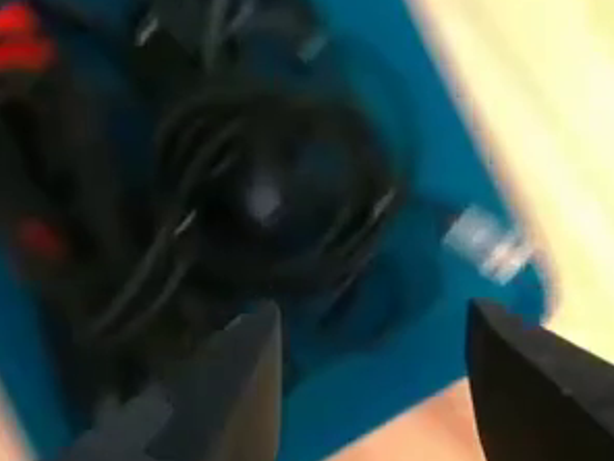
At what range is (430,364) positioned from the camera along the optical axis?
26.5 cm

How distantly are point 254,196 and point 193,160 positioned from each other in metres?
0.025

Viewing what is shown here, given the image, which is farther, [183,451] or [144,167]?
[144,167]

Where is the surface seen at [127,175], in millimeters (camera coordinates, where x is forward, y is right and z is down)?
(235, -62, -19)

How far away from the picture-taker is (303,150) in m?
0.231

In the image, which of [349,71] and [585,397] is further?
[349,71]

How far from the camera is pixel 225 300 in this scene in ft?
0.798

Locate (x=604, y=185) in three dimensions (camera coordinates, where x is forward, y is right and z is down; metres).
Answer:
(0.335, 0.150, -0.022)

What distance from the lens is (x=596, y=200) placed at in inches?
13.14

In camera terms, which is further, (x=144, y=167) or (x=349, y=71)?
(x=349, y=71)

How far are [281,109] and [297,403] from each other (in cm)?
11.8

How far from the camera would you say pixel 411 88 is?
264mm

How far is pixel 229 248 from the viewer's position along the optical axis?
9.41 inches

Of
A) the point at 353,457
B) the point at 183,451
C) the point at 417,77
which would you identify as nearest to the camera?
the point at 183,451

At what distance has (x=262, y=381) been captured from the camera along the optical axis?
0.083 metres

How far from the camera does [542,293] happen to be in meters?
0.239

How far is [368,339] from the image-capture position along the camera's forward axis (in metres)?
0.284

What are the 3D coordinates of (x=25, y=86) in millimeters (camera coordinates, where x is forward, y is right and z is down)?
(213, -89, -46)

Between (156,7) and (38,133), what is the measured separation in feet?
0.190

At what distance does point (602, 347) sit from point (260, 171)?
20.6 centimetres

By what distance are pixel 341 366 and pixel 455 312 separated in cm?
5.4

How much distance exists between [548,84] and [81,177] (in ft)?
0.751

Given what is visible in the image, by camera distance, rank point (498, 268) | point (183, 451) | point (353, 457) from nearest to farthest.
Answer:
point (183, 451) → point (498, 268) → point (353, 457)
